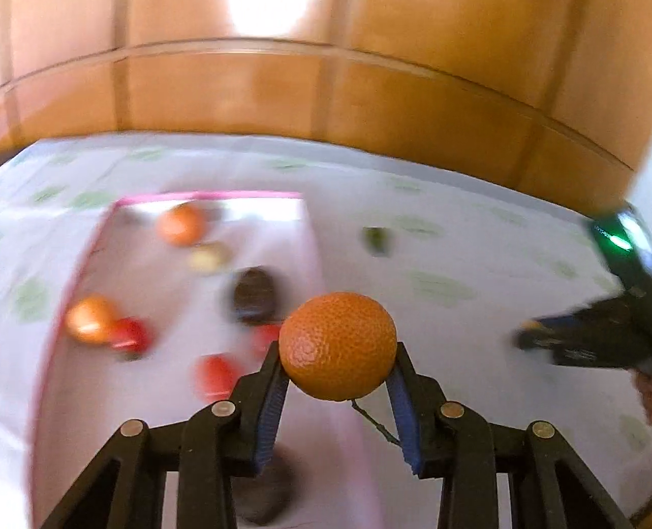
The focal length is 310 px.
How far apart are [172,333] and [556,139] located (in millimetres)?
672

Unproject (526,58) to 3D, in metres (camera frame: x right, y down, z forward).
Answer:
(0.331, -0.346, 0.354)

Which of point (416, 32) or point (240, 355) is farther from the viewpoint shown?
point (416, 32)

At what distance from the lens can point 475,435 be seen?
0.205 ft

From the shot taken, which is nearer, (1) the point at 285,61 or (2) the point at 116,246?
(2) the point at 116,246

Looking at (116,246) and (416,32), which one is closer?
(116,246)

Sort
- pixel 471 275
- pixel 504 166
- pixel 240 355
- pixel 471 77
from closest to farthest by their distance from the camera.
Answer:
pixel 240 355 → pixel 471 275 → pixel 471 77 → pixel 504 166

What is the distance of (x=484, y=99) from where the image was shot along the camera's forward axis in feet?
1.388

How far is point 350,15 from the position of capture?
0.350 metres

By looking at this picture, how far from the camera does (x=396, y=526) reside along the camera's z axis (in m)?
0.131

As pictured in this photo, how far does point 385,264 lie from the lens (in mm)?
299

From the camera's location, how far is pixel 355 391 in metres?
0.094

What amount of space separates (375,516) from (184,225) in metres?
0.255

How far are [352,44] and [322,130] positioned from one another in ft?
0.514

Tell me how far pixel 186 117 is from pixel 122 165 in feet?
0.523

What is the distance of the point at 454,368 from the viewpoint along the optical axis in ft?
0.735

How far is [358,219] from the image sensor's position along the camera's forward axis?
1.138ft

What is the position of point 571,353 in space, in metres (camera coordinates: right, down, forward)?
(0.174, 0.063, 0.164)

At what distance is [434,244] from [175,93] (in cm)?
47.6

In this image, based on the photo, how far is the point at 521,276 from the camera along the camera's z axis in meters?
0.327

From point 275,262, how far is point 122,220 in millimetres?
167

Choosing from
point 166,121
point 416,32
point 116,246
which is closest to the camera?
point 116,246

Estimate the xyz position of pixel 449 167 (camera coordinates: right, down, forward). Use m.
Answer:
(0.224, -0.176, 0.516)
